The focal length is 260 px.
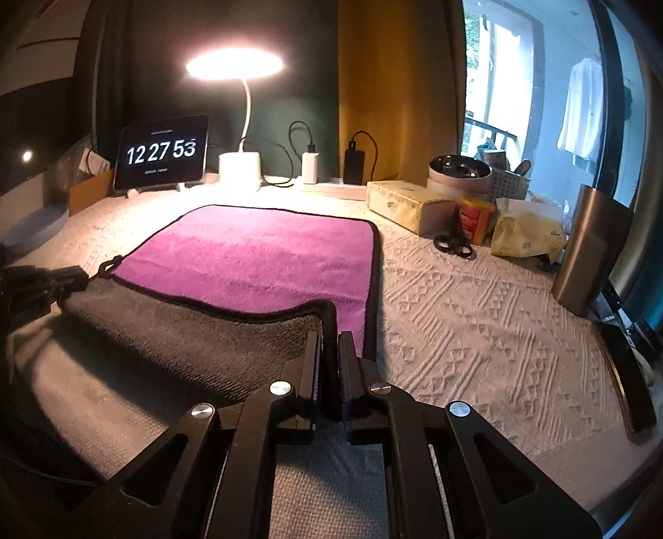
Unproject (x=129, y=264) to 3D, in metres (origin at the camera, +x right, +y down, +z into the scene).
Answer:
(-0.232, -0.008, 0.234)

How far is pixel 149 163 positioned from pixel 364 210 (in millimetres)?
511

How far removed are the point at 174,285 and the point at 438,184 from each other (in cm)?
40.9

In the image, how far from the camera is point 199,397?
0.12m

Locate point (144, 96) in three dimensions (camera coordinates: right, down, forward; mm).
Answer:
(-498, -476, 433)

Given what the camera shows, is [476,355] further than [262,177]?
No

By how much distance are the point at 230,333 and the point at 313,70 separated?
0.53 meters

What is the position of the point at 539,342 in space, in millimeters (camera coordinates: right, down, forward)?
(201, 67, 174)

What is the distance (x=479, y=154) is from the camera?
0.43 meters

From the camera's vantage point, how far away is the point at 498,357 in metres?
0.17

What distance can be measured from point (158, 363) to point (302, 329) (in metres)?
0.10

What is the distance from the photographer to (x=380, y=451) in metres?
0.11

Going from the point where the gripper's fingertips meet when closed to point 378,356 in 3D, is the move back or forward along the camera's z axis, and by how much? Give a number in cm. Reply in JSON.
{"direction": "forward", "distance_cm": 4.4}

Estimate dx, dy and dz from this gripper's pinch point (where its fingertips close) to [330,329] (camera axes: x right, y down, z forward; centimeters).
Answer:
(0.0, -0.2, 1.9)

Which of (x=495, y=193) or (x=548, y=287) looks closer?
(x=548, y=287)

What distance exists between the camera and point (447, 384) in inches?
5.88

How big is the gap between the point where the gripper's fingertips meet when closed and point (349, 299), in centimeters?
9.1

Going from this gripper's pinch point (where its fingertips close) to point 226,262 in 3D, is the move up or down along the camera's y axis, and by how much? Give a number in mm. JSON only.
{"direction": "up", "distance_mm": 46}

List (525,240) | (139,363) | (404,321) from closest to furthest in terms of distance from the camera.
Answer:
(139,363)
(404,321)
(525,240)

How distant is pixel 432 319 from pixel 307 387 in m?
0.16

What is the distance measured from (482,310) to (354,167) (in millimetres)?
361

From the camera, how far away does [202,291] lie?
210 millimetres

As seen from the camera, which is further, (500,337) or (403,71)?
(403,71)

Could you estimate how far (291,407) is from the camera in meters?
0.07

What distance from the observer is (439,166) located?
1.383 feet

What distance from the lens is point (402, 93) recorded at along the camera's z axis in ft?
1.30

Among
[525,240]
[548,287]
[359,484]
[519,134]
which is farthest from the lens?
[519,134]
